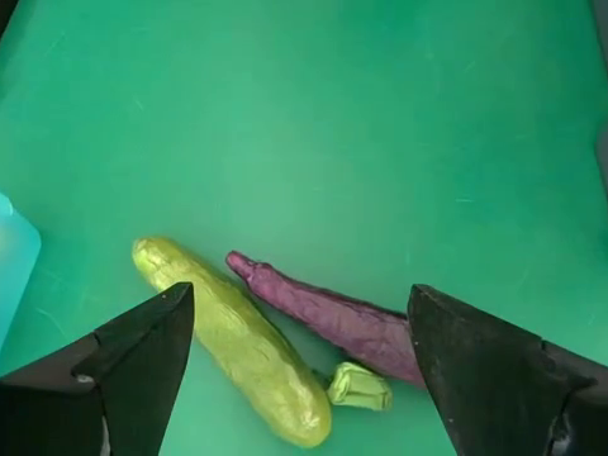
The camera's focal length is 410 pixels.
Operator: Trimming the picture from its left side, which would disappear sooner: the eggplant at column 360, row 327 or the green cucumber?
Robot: The green cucumber
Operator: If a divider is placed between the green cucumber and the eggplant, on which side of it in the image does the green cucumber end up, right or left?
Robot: Left
